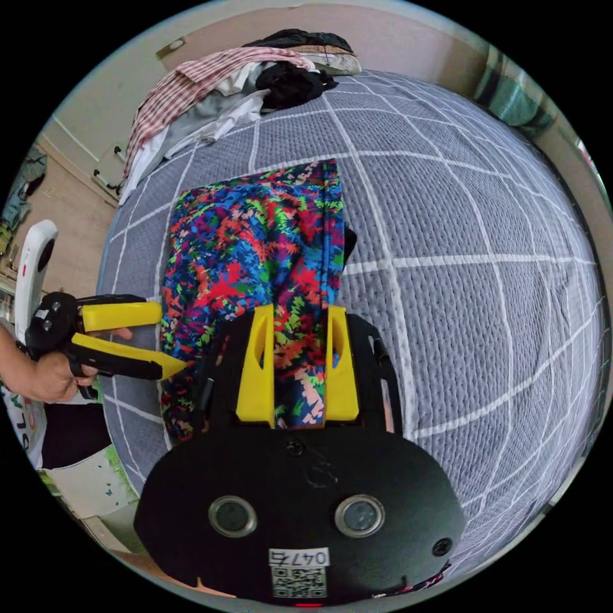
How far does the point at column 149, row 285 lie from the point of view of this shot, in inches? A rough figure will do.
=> Maybe 8in.
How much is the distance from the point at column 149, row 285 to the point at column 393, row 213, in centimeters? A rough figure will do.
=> Straight line: 32cm.
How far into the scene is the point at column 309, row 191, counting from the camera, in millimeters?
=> Roughly 166mm from the viewpoint.
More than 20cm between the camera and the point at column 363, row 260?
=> no
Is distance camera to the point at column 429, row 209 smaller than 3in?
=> no
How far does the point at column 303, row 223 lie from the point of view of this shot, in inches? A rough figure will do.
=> Somewhere near 6in.
